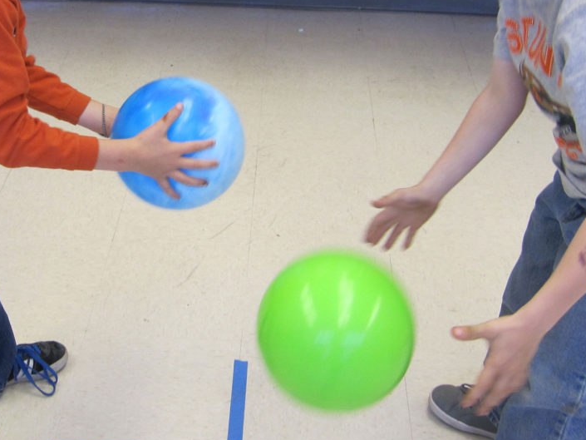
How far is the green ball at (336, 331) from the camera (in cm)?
126.6
